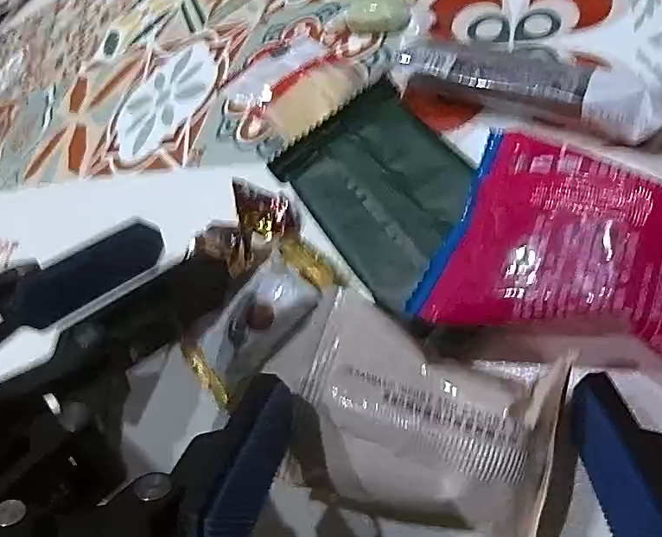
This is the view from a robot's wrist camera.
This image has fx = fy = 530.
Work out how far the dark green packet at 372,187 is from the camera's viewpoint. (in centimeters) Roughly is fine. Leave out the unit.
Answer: 16
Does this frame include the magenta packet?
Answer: yep
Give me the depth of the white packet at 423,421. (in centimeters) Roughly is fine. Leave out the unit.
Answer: 10
